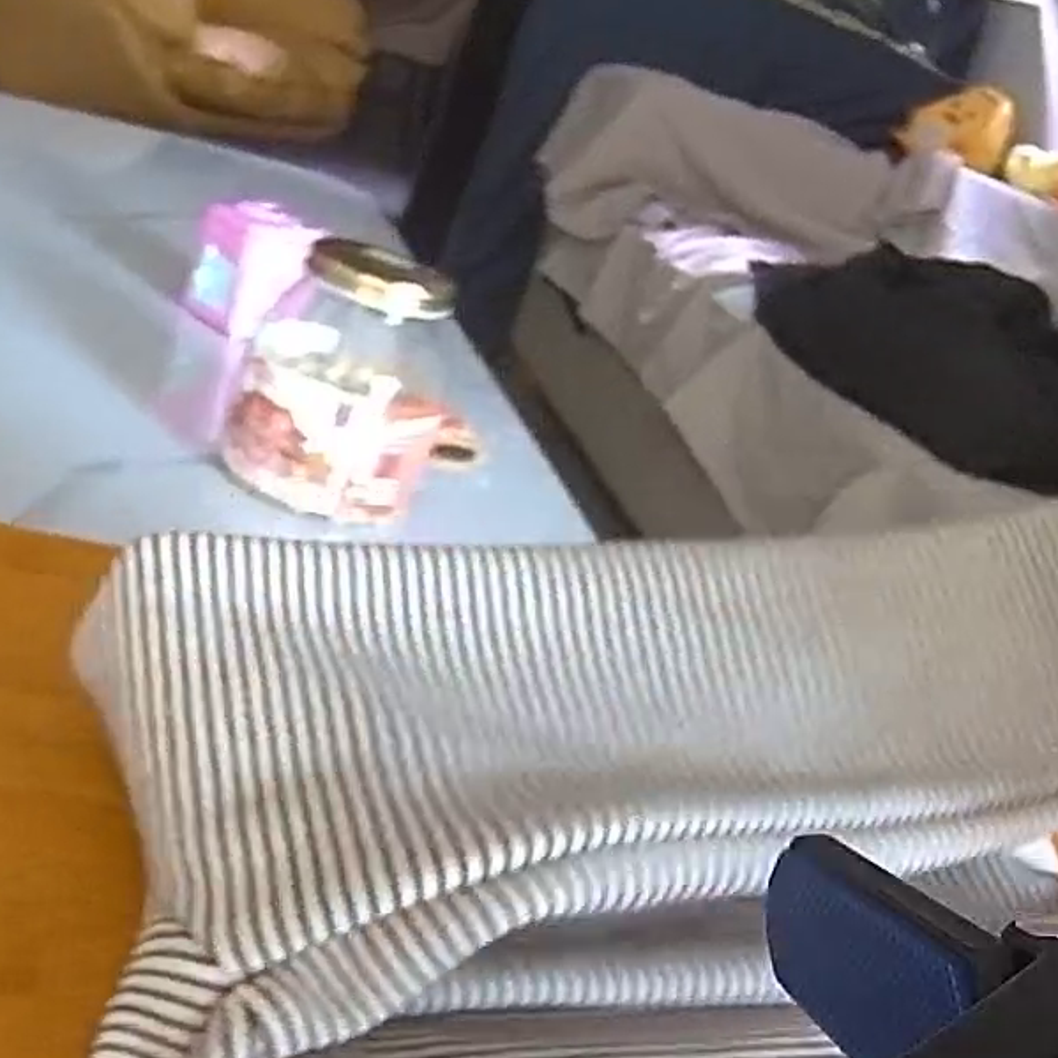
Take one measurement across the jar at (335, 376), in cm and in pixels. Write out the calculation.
Actual span: about 12.1 cm
Endpoints: (251, 344), (447, 419)
Apparent span = sqrt((447 - 251)^2 + (419 - 344)^2) = 210 px
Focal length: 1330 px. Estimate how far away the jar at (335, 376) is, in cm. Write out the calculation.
Distance from the camera = focal length * actual span / apparent span = 1330 * 12.1 / 210 = 76.6 cm
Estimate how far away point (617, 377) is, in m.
2.006
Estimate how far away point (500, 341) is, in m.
2.528
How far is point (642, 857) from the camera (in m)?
0.240
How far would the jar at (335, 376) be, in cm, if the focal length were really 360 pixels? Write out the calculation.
Distance from the camera = focal length * actual span / apparent span = 360 * 12.1 / 210 = 20.7 cm
